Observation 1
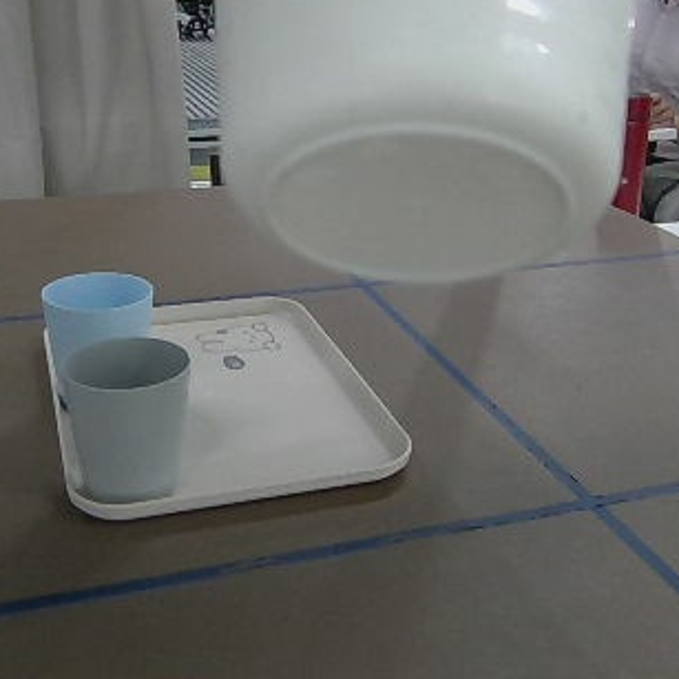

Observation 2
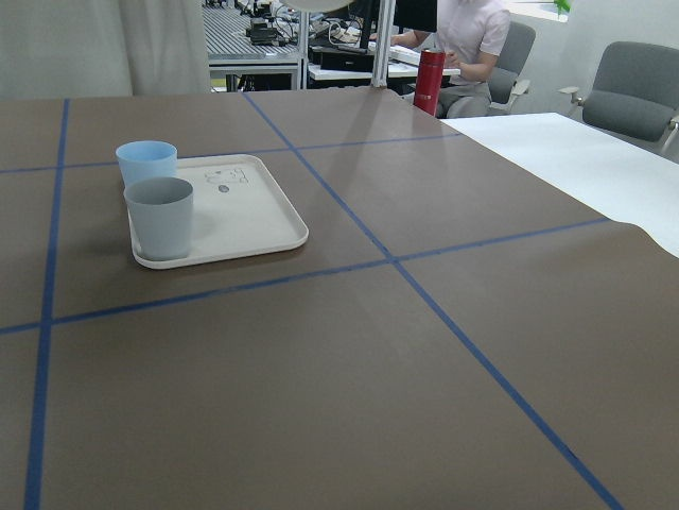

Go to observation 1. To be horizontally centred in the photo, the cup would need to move right.
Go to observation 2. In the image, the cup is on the left.
